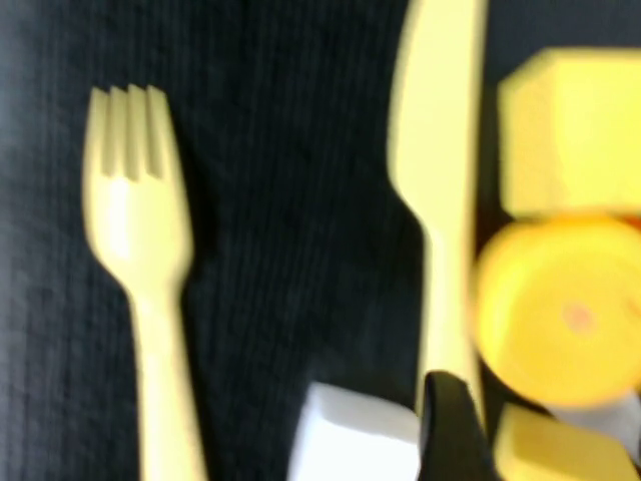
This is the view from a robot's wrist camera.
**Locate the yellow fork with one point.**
(141, 252)

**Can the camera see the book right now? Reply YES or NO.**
NO.

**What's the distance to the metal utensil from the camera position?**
I can't tell, because I don't see any metal utensil.

